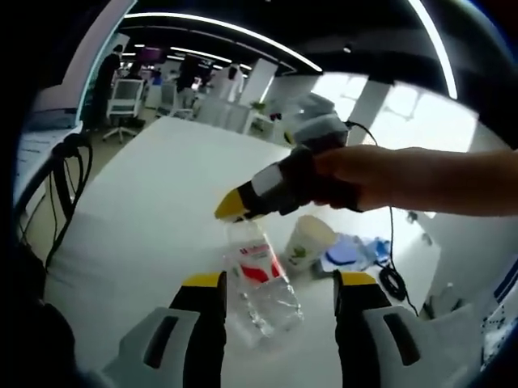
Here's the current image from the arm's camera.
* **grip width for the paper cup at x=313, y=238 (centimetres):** 5.7
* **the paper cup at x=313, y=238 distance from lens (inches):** 9.4
